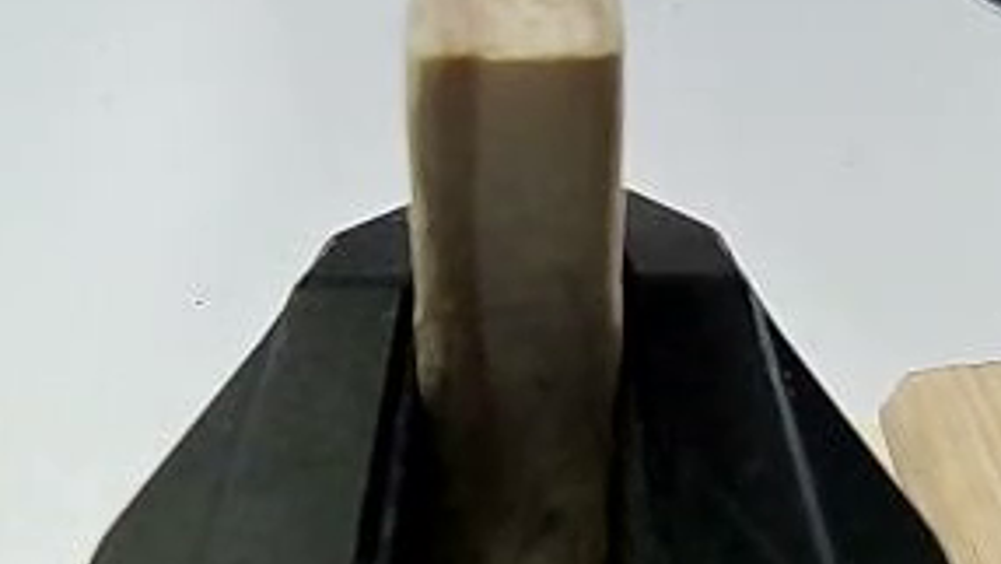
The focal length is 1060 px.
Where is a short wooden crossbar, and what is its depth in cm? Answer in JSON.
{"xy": [509, 166], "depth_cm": 6.1}
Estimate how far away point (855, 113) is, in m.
0.315
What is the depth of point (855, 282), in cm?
25.6
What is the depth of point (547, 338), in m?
0.065
